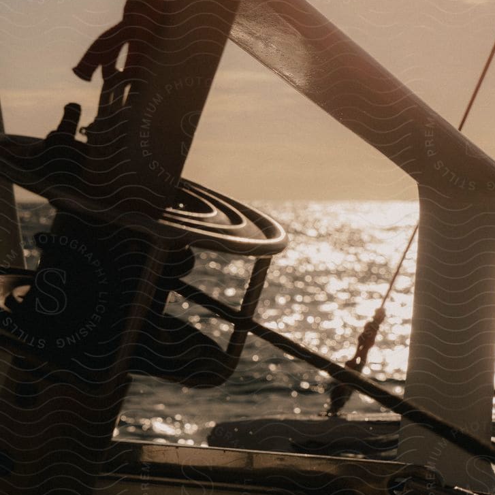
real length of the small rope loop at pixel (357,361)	0.8 ft
